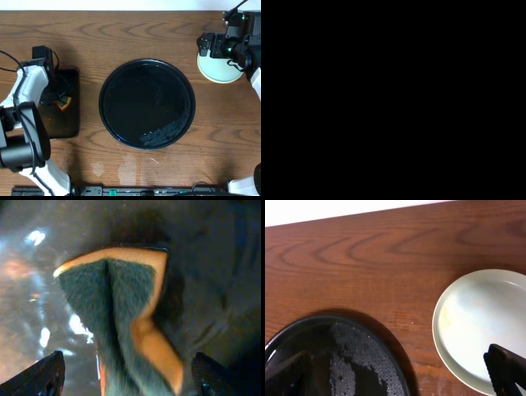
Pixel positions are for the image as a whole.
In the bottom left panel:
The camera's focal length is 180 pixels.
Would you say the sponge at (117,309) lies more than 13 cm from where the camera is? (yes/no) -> no
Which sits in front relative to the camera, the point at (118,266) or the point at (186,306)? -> The point at (118,266), by the look of it.
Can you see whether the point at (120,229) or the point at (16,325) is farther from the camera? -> The point at (16,325).
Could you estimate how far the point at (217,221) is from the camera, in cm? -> The depth is 9.8 cm.
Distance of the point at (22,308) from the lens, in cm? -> The depth is 11.9 cm.
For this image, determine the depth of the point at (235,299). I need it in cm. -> The depth is 11.3 cm.
